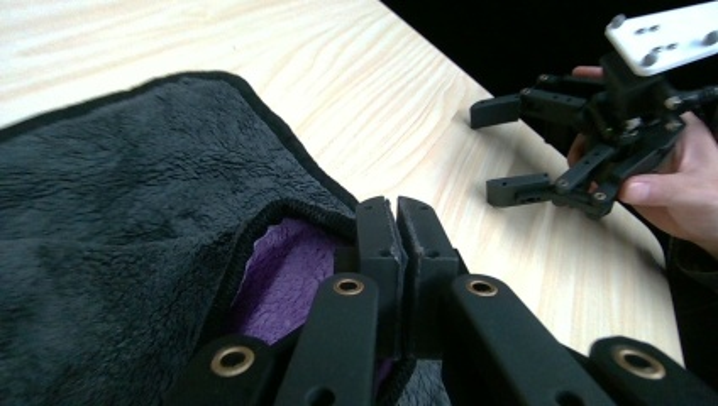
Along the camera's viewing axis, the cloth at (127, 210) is 0.15 m out.
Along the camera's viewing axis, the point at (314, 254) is 0.18 m out.
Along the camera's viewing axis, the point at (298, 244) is 0.18 m out.
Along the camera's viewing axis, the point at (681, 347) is 0.30 m out.
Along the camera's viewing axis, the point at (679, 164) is 0.24 m out.
